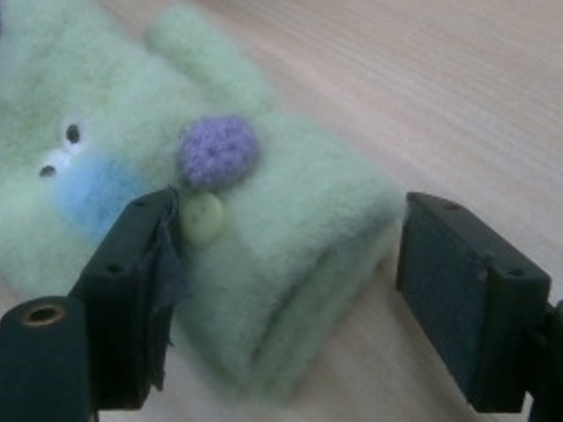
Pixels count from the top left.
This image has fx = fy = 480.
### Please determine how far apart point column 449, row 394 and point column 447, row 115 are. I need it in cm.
Roughly 7.2 cm

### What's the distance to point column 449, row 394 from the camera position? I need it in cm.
Roughly 11.0 cm

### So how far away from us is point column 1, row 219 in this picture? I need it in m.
Roughly 0.119 m

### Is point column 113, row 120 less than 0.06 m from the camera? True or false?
False

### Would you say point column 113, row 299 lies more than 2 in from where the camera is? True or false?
True

